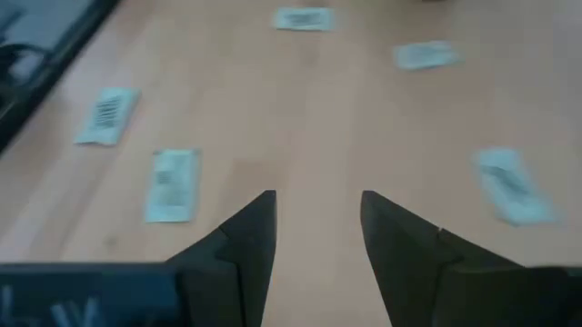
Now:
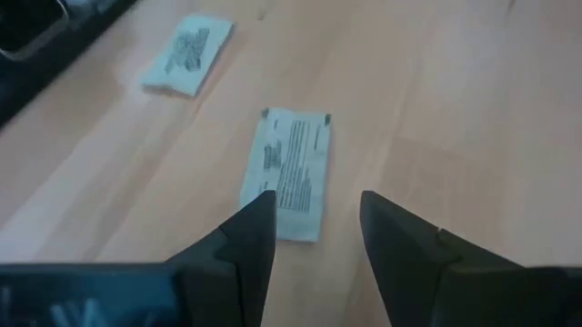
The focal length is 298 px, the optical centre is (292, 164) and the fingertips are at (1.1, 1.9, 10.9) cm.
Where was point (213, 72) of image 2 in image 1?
[127, 126]
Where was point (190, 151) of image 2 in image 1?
[114, 181]
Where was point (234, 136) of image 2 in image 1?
[141, 169]
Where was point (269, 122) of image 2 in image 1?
[162, 157]
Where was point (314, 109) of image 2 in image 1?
[189, 146]
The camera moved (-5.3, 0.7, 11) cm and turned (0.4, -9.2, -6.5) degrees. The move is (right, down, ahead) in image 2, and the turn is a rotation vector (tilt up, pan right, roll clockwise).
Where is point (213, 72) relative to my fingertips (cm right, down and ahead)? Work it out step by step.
Match in image 1: (127, 126)
Lens distortion: small
Corrected for the turn = (127, 126) rotated by (-0.4, 9.2, 6.5) degrees = (190, 116)
Shift in y = 116 - 72 = 44 px
Pixels from centre = 116 - 164 = -48 px
Depth = (focal length × move down - pixels from centre × move ahead) / shift = (298 × 0.7 - (-48) × 11) / 44 = (208.6 - (-528)) / 44 = 736.6 / 44 = 16.7 cm
Right of the camera = (x - centre x) × depth / focal length = (213 - 292) × 16.7 / 298 = -4.4 cm
Down from the camera = (y - centre y) × depth / focal length = (72 - 164) × 16.7 / 298 = -5.2 cm
Offset = (right, down, depth) - fingertips = (-4.4, -5.2, 16.7) - (1.1, 1.9, 10.9) = (-5.5, -7.1, 5.8) cm
Between the fingers? no
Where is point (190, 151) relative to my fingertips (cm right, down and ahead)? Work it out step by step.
Match in image 1: (114, 181)
Lens distortion: small, but the shift is too small to rely on once the turn is undone
Depth ≈ 13.5 cm
Right of the camera = (x - centre x) × depth / focal length = (190 - 292) × 13.5 / 298 = -4.6 cm
Down from the camera = (y - centre y) × depth / focal length = (151 - 164) × 13.5 / 298 = -0.6 cm
Offset = (right, down, depth) - fingertips = (-4.6, -0.6, 13.5) - (1.1, 1.9, 10.9) = (-5.7, -2.5, 2.6) cm
Between the fingers? no
